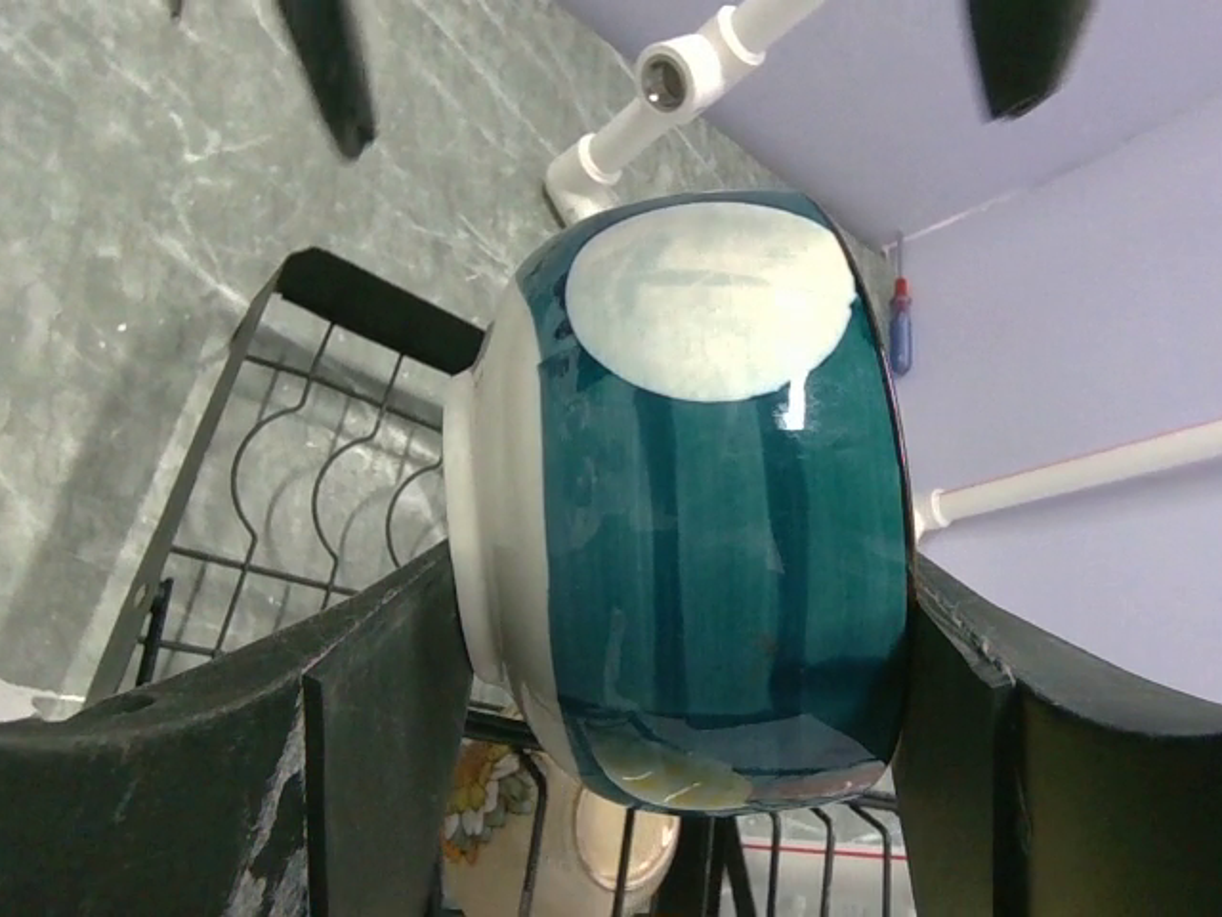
Prompt: More than 0.09 m wide: is that true of the teal bowl?
Response: no

Prompt: What's the camera's distance to the teal bowl (metres)? Digits only.
Response: 0.107

Prompt: How far is the teal bowl @ (678, 511) located from the dish rack @ (308, 497) (metres)? Digits only.
Response: 0.338

Prompt: So how far away from us is the dish rack in this picture (metres)? Digits only.
Response: 0.389

